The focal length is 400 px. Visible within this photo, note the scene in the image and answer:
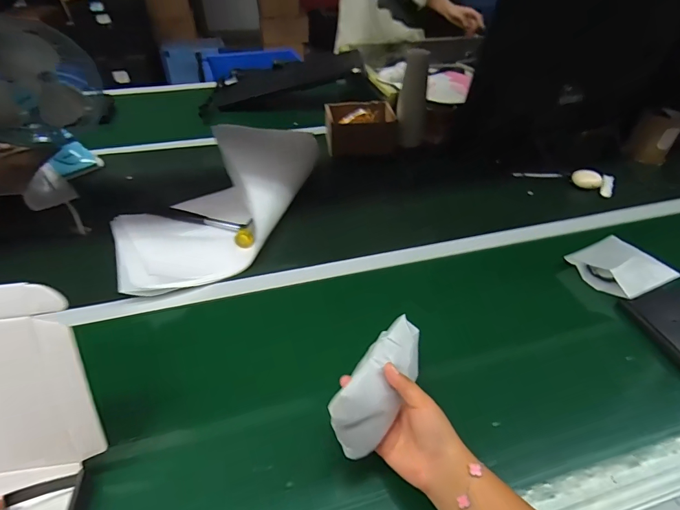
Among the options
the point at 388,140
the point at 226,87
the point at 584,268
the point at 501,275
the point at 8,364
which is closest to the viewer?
the point at 8,364

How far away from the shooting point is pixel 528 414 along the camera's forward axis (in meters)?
0.692

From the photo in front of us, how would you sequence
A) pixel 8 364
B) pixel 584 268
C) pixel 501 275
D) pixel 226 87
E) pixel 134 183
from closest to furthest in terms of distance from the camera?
pixel 8 364, pixel 584 268, pixel 501 275, pixel 134 183, pixel 226 87

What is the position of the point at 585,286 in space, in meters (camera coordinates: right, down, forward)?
(0.396, 0.051, 0.644)

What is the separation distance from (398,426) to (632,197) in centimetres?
78.5

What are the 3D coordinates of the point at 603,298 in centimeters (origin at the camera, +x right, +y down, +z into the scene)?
(40.8, 6.7, 61.8)

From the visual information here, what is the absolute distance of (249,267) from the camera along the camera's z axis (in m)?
0.649

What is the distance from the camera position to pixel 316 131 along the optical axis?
1.017 meters

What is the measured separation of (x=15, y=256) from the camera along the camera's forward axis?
0.679m

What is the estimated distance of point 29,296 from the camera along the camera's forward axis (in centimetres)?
34.2

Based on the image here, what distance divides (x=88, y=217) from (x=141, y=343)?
0.951 ft

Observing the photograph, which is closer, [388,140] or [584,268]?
[584,268]

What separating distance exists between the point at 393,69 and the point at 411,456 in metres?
0.943

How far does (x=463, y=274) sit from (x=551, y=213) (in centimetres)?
28.1

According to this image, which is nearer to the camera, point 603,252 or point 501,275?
point 603,252

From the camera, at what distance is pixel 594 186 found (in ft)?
2.734

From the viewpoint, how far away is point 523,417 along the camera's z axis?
0.699 m

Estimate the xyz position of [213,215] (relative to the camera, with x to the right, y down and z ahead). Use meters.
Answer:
(-0.229, -0.071, 0.725)

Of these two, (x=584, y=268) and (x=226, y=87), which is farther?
(x=226, y=87)

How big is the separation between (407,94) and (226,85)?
59.8 centimetres

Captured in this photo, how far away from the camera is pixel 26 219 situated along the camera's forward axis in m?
0.669

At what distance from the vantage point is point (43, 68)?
703 millimetres

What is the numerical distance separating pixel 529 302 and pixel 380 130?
508 millimetres
